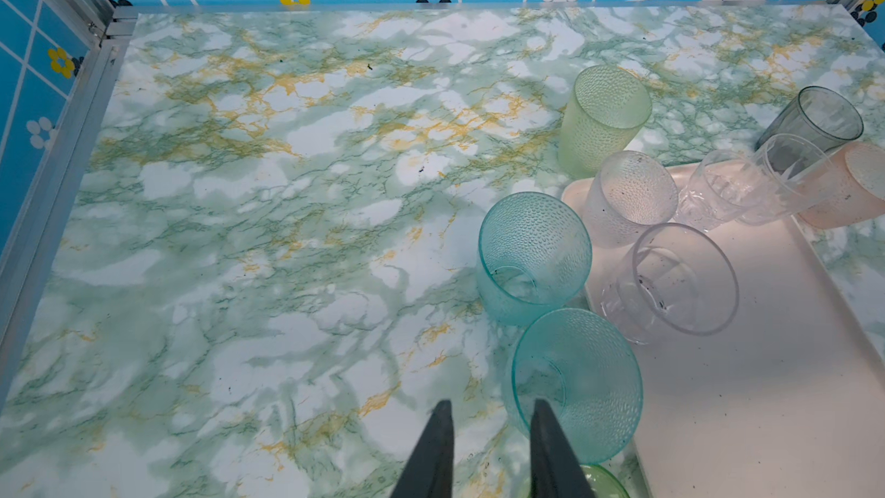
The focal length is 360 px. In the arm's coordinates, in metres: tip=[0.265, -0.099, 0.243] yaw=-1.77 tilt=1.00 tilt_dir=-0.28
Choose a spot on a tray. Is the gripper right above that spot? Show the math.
Tray: at (790, 460)
Going straight down, the gripper lands at: (450, 430)
Gap right in the image ~ 0.290 m
Gap up in the image ~ -0.023 m
Image right, in the arm's axes = (cos(yaw), sin(yaw)) = (cos(-1.77), sin(-1.77)) = (-0.198, -0.980)
Image up, in the arm's axes = (-sin(yaw), cos(yaw)) = (0.980, -0.198)
Move = gap right * image right + gap up * image up = 0.290 * (-0.198, -0.980) + (-0.023) * (0.980, -0.198) = (-0.080, -0.280) m
Target = tip + move = (0.265, -0.099) + (-0.080, -0.280) = (0.185, -0.379) m
Length of the move = sqrt((-0.080)**2 + (-0.280)**2) = 0.291 m
Lined up (within 0.02 m)? 0.291 >= 0.02, so no
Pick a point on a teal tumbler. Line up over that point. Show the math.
Teal tumbler: at (537, 238)
Going straight down, the gripper lands at: (450, 430)
Gap right in the image ~ 0.067 m
Gap up in the image ~ 0.134 m
Image right, in the arm's axes = (cos(yaw), sin(yaw)) = (cos(-1.77), sin(-1.77)) = (-0.198, -0.980)
Image up, in the arm's axes = (-sin(yaw), cos(yaw)) = (0.980, -0.198)
Move = gap right * image right + gap up * image up = 0.067 * (-0.198, -0.980) + 0.134 * (0.980, -0.198) = (0.118, -0.092) m
Target = tip + move = (0.265, -0.099) + (0.118, -0.092) = (0.383, -0.191) m
Length of the move = sqrt(0.118**2 + (-0.092)**2) = 0.150 m
Lined up to begin with (within 0.02 m)? 0.150 >= 0.02, so no
